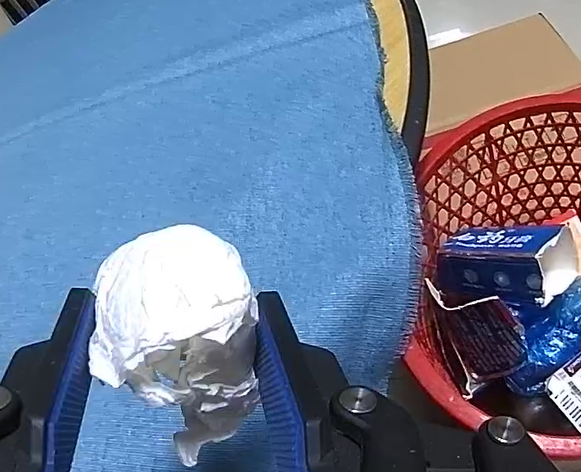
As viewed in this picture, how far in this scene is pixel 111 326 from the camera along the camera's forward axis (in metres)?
0.098

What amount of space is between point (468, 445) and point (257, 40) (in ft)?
1.265

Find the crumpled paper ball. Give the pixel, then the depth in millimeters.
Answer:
(174, 320), 94 millimeters

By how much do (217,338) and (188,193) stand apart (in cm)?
24.0

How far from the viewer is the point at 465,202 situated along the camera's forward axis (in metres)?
0.363

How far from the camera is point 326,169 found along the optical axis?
29.6 centimetres

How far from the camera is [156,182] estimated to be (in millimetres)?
344

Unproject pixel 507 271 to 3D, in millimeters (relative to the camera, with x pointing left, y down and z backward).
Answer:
(-138, 26, -302)

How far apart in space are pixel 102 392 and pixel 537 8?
142.0cm

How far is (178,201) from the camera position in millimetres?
323

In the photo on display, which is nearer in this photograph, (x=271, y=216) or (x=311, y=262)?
(x=311, y=262)

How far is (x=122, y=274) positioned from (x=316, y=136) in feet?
0.750

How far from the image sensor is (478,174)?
14.00 inches

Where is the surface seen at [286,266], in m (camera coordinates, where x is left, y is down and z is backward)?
(0.002, 0.016, -0.266)

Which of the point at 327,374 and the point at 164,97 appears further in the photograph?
the point at 164,97

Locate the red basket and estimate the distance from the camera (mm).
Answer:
(573,123), 323 mm

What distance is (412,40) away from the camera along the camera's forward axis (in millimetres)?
338

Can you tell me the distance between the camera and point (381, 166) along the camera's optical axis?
0.281 m

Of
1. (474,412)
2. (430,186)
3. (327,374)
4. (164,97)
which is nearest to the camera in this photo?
(327,374)
